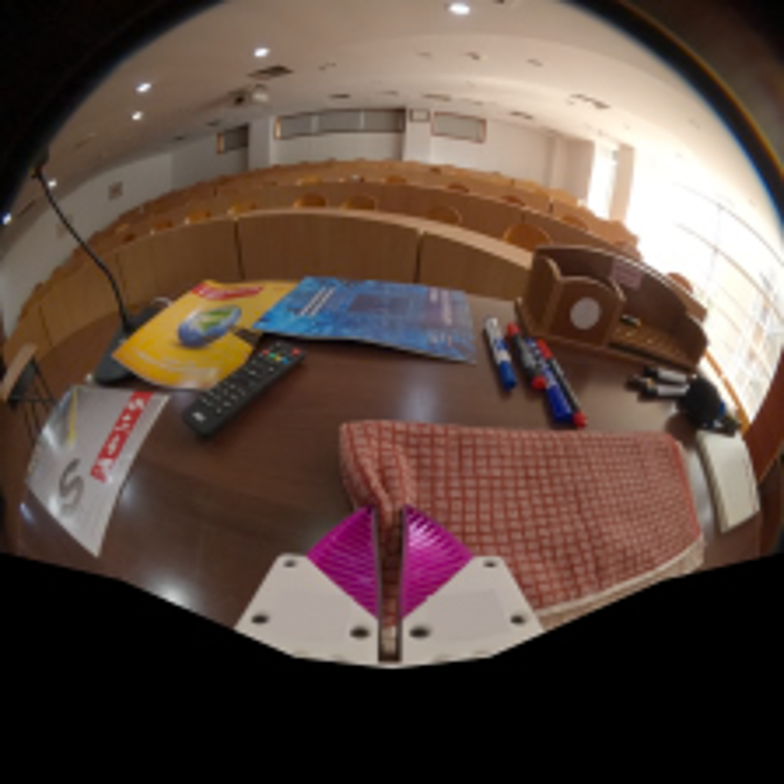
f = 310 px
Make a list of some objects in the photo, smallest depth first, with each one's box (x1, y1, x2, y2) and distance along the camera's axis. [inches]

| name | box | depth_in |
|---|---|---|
| black remote control | [182, 343, 304, 438] | 10.6 |
| blue marker | [525, 340, 574, 424] | 11.4 |
| brown wooden desk organizer | [518, 245, 707, 371] | 13.6 |
| yellow booklet | [112, 280, 294, 388] | 13.9 |
| red marker | [508, 322, 546, 392] | 14.8 |
| blue marker | [483, 318, 518, 388] | 15.3 |
| blue booklet | [256, 276, 476, 364] | 16.2 |

